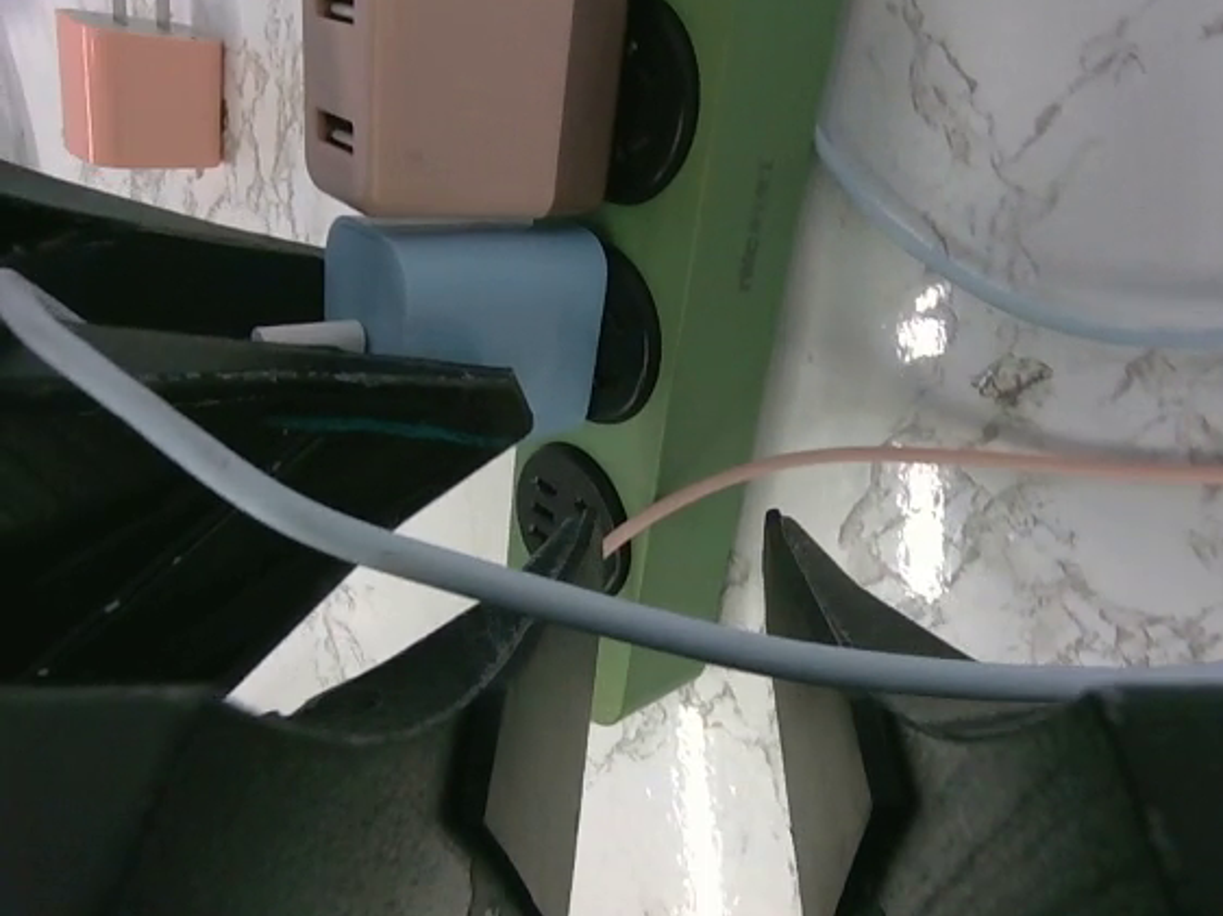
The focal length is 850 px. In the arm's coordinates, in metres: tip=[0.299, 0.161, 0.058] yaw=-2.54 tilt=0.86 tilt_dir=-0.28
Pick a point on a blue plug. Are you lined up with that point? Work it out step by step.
Blue plug: at (468, 307)
Spot straight below the gripper: (800, 475)
Offset right in the image ≈ -0.027 m
Offset up in the image ≈ 0.040 m
Image right, in the arm's axes = (cos(yaw), sin(yaw)) = (cos(-2.54), sin(-2.54)) = (-0.824, -0.566)
Image up, in the arm's axes = (-sin(yaw), cos(yaw)) = (0.566, -0.824)
Move = offset right * image right + offset up * image up = -0.027 * (-0.824, -0.566) + 0.040 * (0.566, -0.824) = (0.045, -0.018) m
New position = tip + move = (0.299, 0.161) + (0.045, -0.018) = (0.344, 0.143) m
Length of the move = sqrt(0.045^2 + (-0.018)^2) = 0.048 m
Lined up (within 0.02 m)? 0.048 >= 0.02, so no
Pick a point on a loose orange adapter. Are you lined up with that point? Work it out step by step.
Loose orange adapter: at (138, 85)
Spot straight below the gripper: (800, 475)
Offset right in the image ≈ -0.220 m
Offset up in the image ≈ 0.095 m
Image right, in the arm's axes = (cos(yaw), sin(yaw)) = (cos(-2.54), sin(-2.54)) = (-0.824, -0.566)
Image up, in the arm's axes = (-sin(yaw), cos(yaw)) = (0.566, -0.824)
Move = offset right * image right + offset up * image up = -0.220 * (-0.824, -0.566) + 0.095 * (0.566, -0.824) = (0.235, 0.046) m
New position = tip + move = (0.299, 0.161) + (0.235, 0.046) = (0.534, 0.207) m
Length of the move = sqrt(0.235^2 + 0.046^2) = 0.239 m
Lined up (within 0.02 m)? 0.239 >= 0.02, so no
